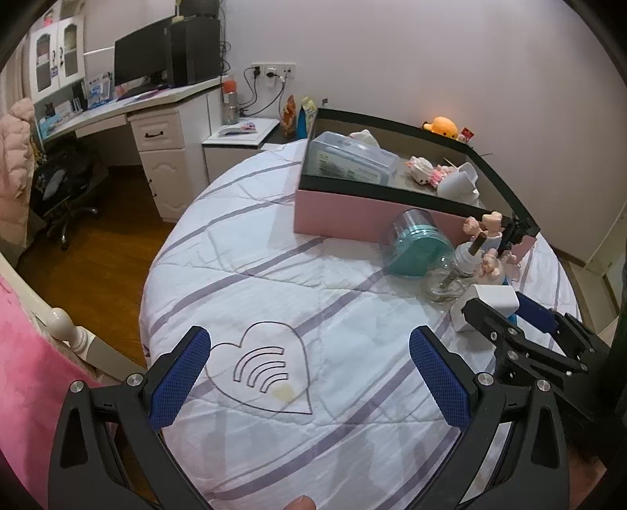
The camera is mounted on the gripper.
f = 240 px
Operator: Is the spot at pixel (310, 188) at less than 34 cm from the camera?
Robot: Yes.
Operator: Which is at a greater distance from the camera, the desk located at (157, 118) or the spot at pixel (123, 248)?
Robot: The spot at pixel (123, 248).
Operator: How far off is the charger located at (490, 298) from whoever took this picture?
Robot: 14.3 cm.
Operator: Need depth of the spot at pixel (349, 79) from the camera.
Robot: 100.9 cm.
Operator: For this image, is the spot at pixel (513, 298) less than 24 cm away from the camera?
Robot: Yes.
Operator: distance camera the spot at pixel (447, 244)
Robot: 16.8 cm.
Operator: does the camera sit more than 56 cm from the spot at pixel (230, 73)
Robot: Yes.
